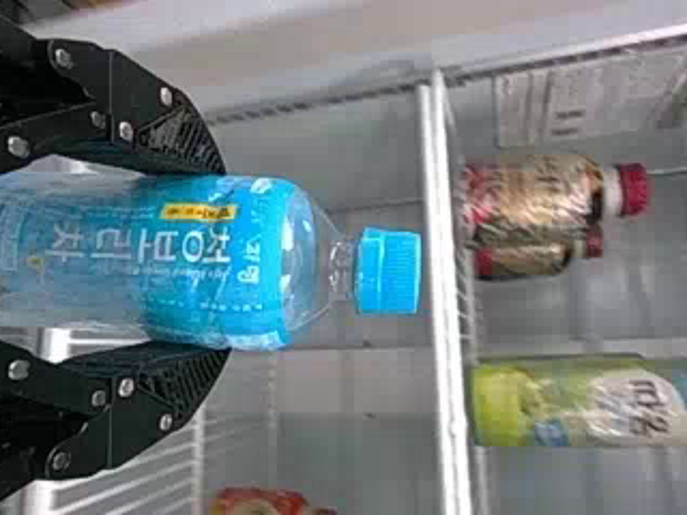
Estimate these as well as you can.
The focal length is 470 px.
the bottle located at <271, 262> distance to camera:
156 mm.
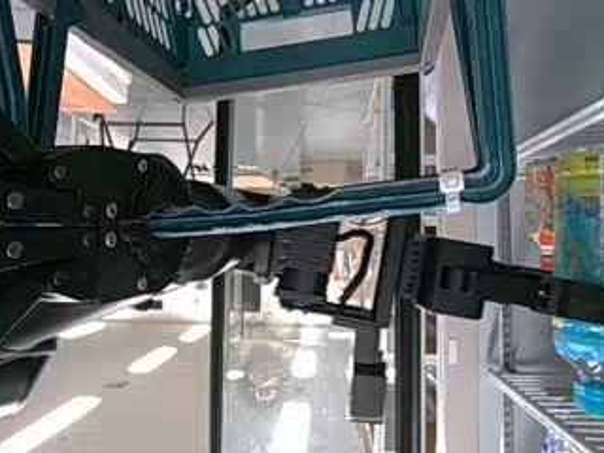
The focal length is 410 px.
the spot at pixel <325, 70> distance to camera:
377 mm.
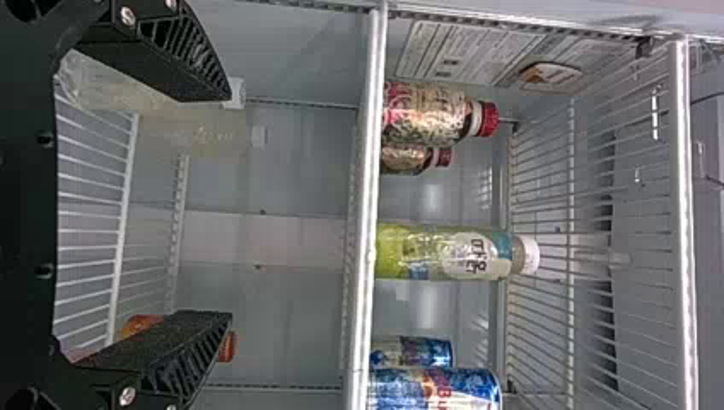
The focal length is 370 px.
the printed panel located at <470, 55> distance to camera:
435 mm.
